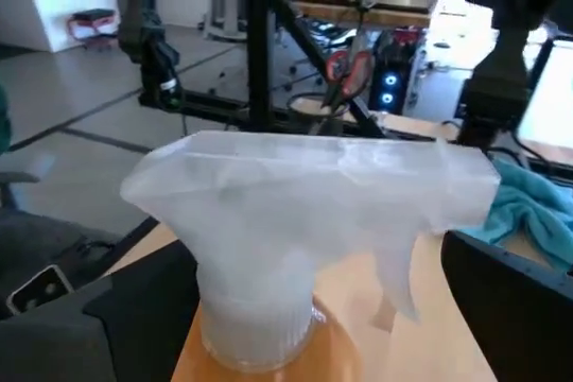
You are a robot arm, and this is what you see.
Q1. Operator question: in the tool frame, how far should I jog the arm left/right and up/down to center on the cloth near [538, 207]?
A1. 11 in right, 4 in down

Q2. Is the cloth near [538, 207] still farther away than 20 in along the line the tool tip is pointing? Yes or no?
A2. No

